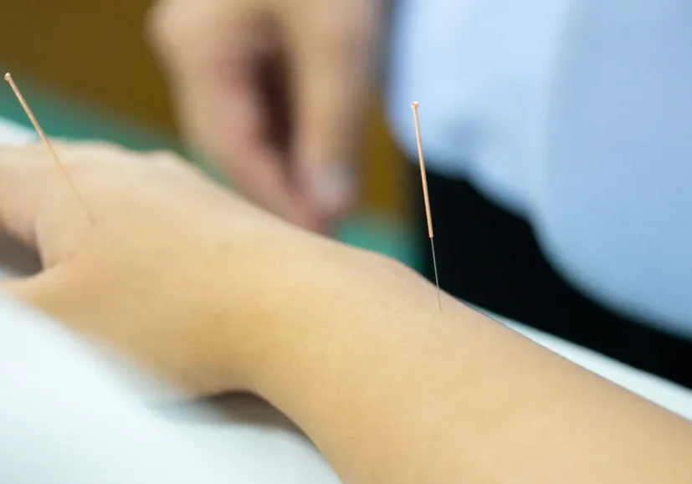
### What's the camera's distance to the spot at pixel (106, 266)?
10.6 in

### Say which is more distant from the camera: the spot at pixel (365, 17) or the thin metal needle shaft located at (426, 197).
the spot at pixel (365, 17)

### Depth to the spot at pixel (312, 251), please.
10.1 in

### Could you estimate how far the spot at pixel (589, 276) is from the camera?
12.3 in

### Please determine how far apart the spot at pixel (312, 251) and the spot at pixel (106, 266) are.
2.2 in

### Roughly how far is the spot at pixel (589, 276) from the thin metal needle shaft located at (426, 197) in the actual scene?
3.6 in

